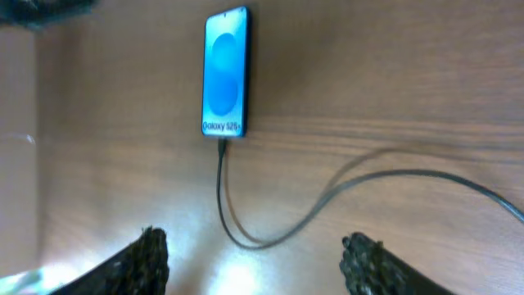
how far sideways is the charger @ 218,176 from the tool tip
Left: 5.8 centimeters
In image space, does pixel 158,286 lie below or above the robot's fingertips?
Below
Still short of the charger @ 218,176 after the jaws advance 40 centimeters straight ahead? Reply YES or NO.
NO
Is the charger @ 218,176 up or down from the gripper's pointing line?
Down
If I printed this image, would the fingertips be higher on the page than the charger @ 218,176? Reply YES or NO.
NO
